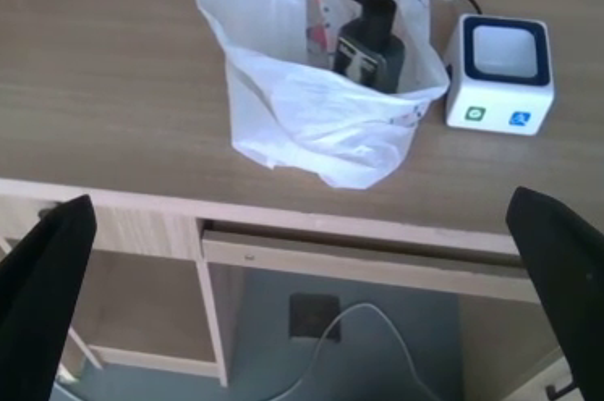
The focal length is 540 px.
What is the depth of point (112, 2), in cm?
68.5
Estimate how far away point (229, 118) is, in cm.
56.9
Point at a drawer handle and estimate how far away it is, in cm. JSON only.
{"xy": [557, 393], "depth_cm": 79.1}
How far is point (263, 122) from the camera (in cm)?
49.4
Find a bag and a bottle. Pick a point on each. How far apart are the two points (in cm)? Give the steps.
Bag: at (319, 125), depth ≈ 46.9 cm
Bottle: at (370, 47), depth ≈ 48.4 cm
Gap across the image ≈ 8.7 cm
Depth gap = 48.4 - 46.9 = 1.5 cm
Straight-line distance = √(gap across the image² + depth gap²) = √(8.7² + 1.5²) = 8.8 cm
